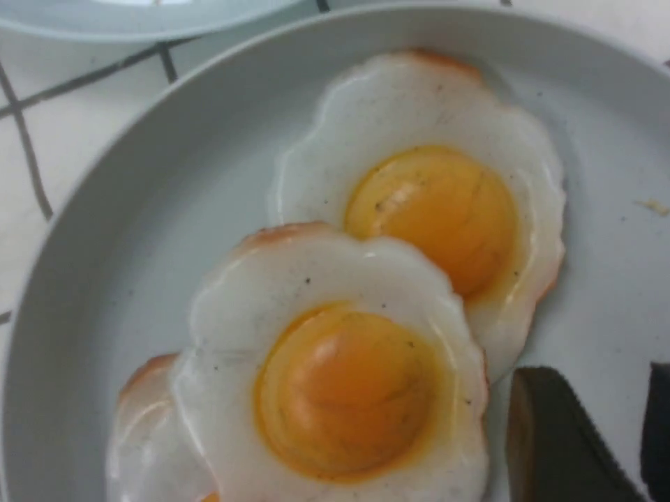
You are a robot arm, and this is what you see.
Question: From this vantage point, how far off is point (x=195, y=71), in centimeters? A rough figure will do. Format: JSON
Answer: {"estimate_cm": 14}

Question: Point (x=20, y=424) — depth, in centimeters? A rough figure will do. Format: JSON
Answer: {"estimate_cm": 14}

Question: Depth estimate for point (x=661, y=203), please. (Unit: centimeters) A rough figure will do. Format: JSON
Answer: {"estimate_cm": 15}

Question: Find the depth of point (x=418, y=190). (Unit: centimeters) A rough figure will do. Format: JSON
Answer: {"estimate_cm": 14}

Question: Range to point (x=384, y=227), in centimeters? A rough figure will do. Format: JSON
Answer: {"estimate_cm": 14}

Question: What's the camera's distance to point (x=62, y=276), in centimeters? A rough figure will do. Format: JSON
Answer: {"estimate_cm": 14}

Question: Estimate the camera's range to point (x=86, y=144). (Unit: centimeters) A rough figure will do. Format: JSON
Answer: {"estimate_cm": 16}

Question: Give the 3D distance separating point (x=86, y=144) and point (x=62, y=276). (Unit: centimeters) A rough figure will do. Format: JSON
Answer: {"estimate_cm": 3}

